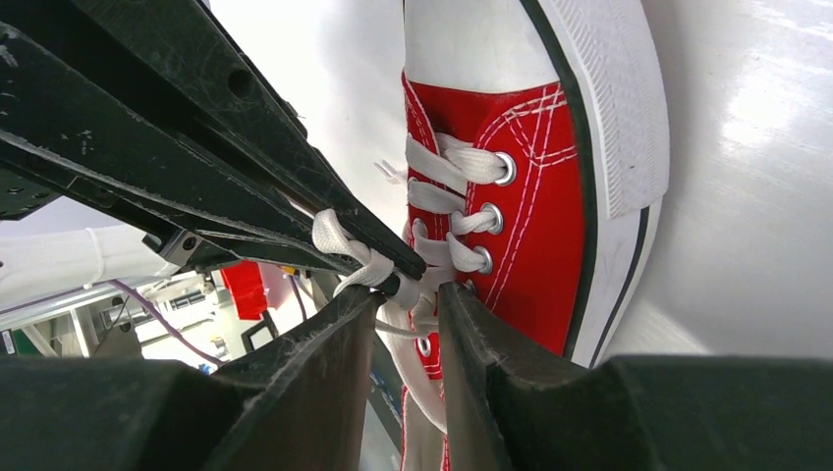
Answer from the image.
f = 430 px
> How far laterally do the gripper fingers have to travel to be aligned with the red shoe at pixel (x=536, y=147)?
Right 35 mm
> Looking down the gripper's axis, how far ahead of the tips is the red shoe?
8 mm
